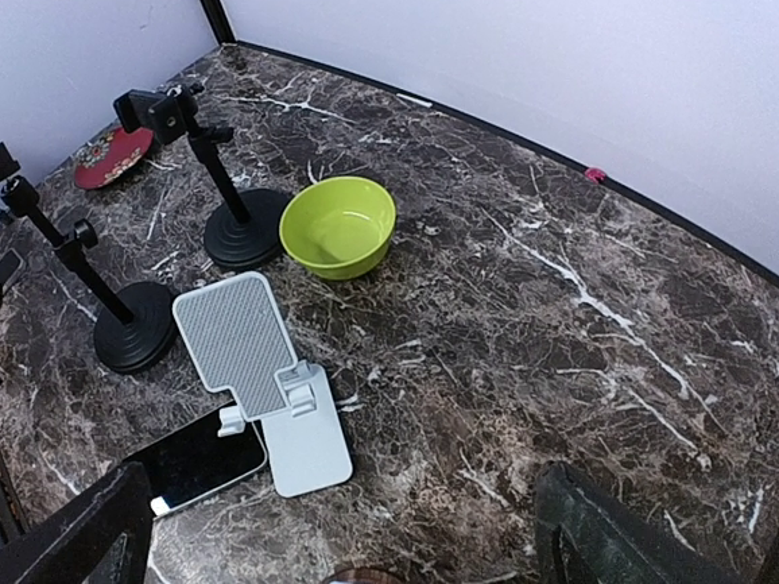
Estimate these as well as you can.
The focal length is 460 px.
A gripper heading camera-right to come level with the phone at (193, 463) halts here. Which error is this, stopped short or overshot?
a. overshot
b. stopped short
a.

For the phone to be deleted by the crop, which half of the frame should be trimmed off, left or right?
a. left
b. right
a.

